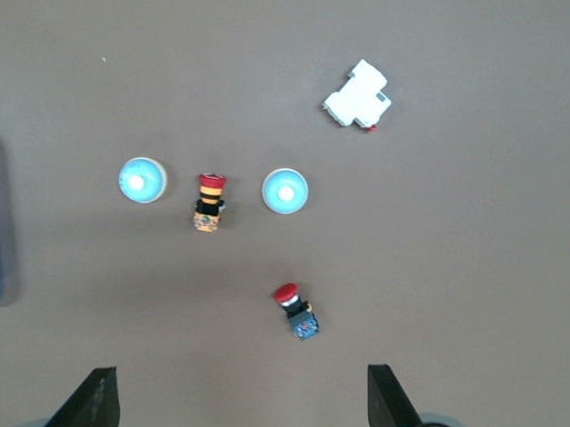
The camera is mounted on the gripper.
Quick check: how far is the surface at column 327, row 292 from the surface at column 89, row 81? (Unit: inches) Roughly is fine. Digits only. 18
please estimate depth for the surface at column 489, row 269
(Unit: inches) Roughly is fine. Digits only. 25
So how far away from us is the surface at column 163, row 15 in this picture? (Unit: inches) Roughly is fine. Digits only. 22
Kindly provide the distance between the surface at column 163, row 15 and the surface at column 489, row 269. (Unit: inches) Roughly is fine. Digits only. 23
distance from the surface at column 119, row 170 to the surface at column 254, row 352? (Unit: inches) Roughly is fine. Digits only. 13
Give the depth of the surface at column 89, row 81 relative to the camera. (Unit: inches) Roughly is fine. Digits only. 23
